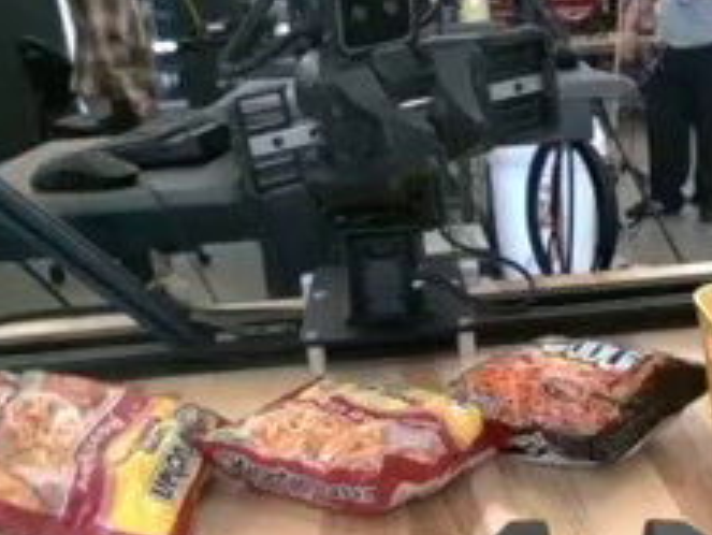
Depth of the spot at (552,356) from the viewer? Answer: 579 mm
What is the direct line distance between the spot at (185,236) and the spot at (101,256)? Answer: 461 mm
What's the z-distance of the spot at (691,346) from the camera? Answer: 728 mm
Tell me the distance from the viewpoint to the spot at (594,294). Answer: 826 mm
